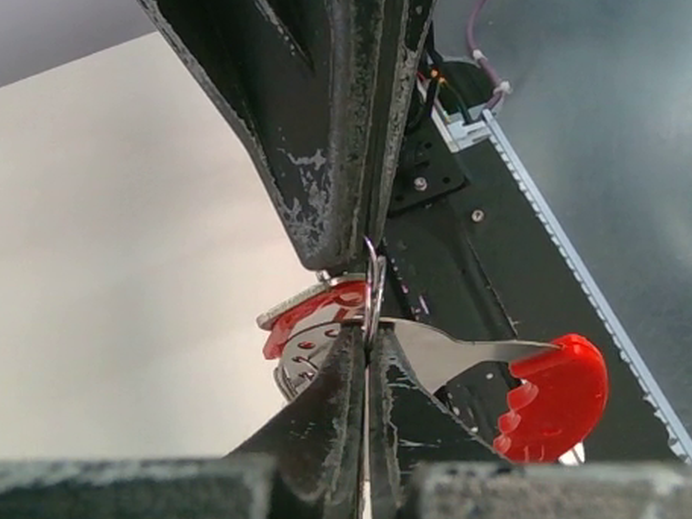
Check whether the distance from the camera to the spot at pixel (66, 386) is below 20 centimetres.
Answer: No.
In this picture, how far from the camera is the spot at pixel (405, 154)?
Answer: Approximately 54.5 centimetres.
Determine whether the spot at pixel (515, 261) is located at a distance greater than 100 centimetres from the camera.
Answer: No.
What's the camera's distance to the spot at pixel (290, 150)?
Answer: Approximately 12.7 centimetres.
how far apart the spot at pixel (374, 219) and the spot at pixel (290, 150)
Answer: Approximately 2.1 centimetres.
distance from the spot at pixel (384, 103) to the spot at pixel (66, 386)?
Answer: Approximately 46.7 centimetres.
